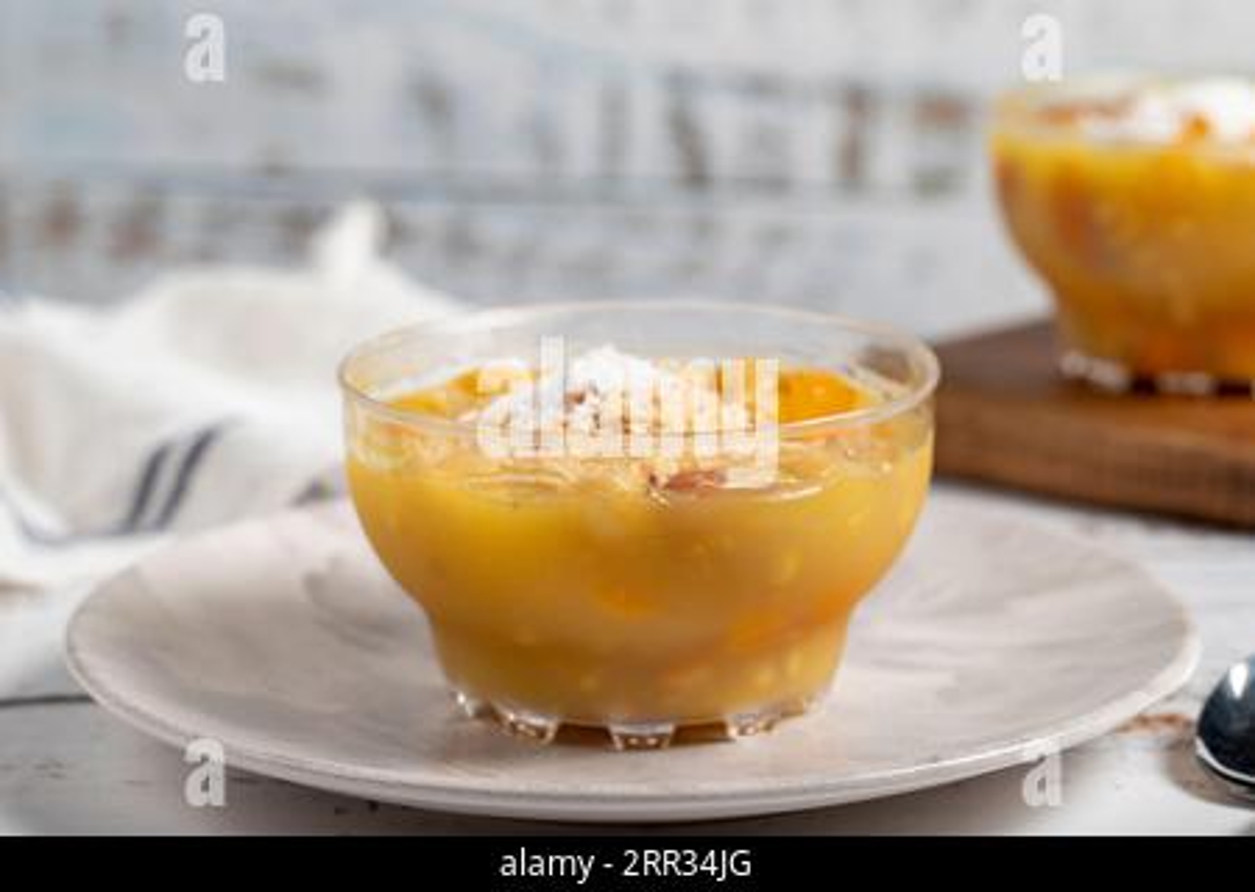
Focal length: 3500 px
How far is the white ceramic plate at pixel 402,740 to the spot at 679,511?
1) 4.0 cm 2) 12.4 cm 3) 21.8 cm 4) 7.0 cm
4) 7.0 cm
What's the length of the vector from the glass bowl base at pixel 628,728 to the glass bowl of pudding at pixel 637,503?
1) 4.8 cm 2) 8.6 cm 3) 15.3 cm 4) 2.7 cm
1) 4.8 cm
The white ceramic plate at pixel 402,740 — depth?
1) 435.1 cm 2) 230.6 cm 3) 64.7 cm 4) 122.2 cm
3) 64.7 cm
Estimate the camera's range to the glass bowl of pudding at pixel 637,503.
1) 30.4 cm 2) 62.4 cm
2) 62.4 cm
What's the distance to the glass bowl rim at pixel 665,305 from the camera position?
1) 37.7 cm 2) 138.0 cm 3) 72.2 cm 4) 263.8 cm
3) 72.2 cm
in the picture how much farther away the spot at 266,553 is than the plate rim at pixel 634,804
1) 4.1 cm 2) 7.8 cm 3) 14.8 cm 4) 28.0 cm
3) 14.8 cm
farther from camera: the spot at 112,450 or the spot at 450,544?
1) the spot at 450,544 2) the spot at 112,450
2) the spot at 112,450
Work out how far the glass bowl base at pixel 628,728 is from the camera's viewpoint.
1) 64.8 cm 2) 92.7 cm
1) 64.8 cm
